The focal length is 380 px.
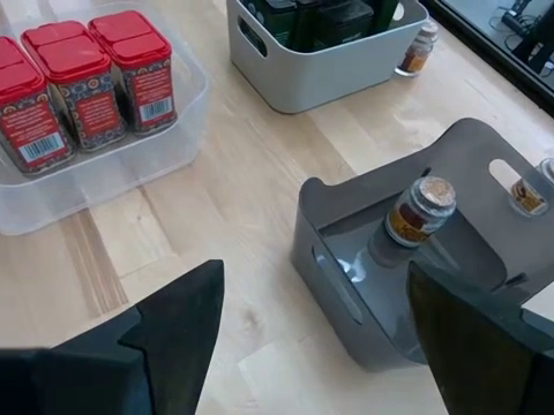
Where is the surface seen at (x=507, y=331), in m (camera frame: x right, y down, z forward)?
(0.040, 0.022, 0.064)

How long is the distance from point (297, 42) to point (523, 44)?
211.3cm

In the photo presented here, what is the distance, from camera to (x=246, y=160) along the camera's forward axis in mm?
363

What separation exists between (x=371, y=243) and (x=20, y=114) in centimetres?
29.1

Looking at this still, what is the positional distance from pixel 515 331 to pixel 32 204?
0.982 feet

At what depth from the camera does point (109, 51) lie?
293 millimetres

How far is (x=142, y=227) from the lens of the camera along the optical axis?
1.016ft

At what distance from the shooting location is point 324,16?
1.203 ft

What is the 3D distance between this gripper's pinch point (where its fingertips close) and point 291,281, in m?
0.198

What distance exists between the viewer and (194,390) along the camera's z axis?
0.082m

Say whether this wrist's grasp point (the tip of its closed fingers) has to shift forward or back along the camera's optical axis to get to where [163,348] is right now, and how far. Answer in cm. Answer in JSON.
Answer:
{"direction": "back", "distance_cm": 4.4}

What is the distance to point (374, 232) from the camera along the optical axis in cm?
33.7

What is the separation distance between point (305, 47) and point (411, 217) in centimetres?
22.7

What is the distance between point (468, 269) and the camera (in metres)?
0.331

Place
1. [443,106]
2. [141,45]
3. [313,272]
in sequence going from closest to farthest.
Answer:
[313,272]
[141,45]
[443,106]

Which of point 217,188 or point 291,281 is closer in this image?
point 291,281

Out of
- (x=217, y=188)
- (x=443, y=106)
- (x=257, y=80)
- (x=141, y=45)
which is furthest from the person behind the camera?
(x=443, y=106)

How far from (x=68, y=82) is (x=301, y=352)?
262 millimetres

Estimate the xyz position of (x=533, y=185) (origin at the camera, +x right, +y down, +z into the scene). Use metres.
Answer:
(0.207, -0.018, 0.297)

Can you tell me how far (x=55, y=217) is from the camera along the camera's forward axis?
30.1 centimetres

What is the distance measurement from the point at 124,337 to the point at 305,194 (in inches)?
8.17

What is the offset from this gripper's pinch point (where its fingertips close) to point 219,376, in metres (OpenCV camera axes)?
(-0.051, 0.097, 0.148)

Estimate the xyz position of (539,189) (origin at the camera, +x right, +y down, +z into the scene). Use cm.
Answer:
(21.0, -1.4, 29.4)

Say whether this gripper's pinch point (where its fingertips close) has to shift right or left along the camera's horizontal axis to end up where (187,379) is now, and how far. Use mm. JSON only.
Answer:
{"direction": "left", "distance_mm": 30}

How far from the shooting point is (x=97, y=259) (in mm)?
289

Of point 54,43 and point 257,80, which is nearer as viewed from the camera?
point 54,43

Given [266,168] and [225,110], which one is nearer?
[266,168]
